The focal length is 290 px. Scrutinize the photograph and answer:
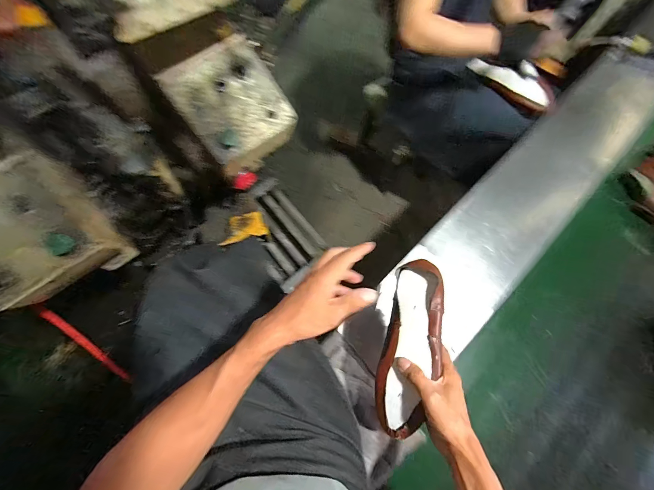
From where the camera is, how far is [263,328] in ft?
1.16

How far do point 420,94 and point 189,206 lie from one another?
1026mm

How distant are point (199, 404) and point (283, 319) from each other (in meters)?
0.13

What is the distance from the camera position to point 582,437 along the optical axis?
64.6 centimetres

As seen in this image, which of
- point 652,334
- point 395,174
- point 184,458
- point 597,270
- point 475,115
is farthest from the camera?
point 395,174

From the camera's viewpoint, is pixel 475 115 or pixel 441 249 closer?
pixel 441 249

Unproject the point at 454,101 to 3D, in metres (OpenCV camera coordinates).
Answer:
(0.476, -0.537, 1.083)

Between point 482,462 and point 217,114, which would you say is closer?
point 482,462

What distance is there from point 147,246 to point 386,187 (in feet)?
3.64

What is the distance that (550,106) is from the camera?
84.6 centimetres

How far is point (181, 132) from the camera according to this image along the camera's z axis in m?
1.00

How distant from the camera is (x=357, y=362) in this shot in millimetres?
599

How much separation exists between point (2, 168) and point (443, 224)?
961 millimetres

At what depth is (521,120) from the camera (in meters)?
0.96

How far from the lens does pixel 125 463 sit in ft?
0.95

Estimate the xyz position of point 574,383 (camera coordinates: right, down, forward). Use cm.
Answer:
(56.9, 31.7, 66.4)

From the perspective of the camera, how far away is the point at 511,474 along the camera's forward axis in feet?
2.00

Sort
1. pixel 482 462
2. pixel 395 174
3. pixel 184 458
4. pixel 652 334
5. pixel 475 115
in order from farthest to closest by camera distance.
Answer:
1. pixel 395 174
2. pixel 475 115
3. pixel 652 334
4. pixel 482 462
5. pixel 184 458

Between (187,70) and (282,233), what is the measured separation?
0.64 metres

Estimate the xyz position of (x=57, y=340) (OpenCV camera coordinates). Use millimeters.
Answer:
(-1028, 366, 1105)

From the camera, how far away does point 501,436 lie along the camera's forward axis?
63.8 cm

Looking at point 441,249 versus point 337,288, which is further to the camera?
point 441,249

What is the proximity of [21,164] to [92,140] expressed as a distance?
0.18 meters
